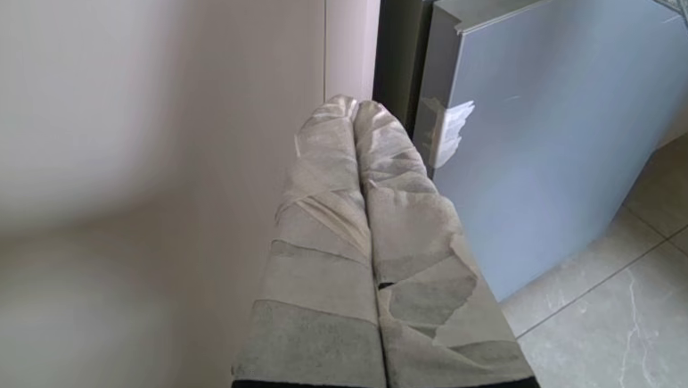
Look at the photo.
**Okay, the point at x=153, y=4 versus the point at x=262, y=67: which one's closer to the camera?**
The point at x=153, y=4.

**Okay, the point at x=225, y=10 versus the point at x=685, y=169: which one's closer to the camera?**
The point at x=225, y=10.

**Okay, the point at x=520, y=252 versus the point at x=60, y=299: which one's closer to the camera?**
The point at x=60, y=299.

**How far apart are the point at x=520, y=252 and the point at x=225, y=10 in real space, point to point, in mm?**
About 781 millimetres apart.

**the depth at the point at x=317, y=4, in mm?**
Roughly 551 millimetres.

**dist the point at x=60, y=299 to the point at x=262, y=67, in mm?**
Looks like 334 millimetres.

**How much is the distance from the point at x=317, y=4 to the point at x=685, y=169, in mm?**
Estimated: 1305 millimetres.

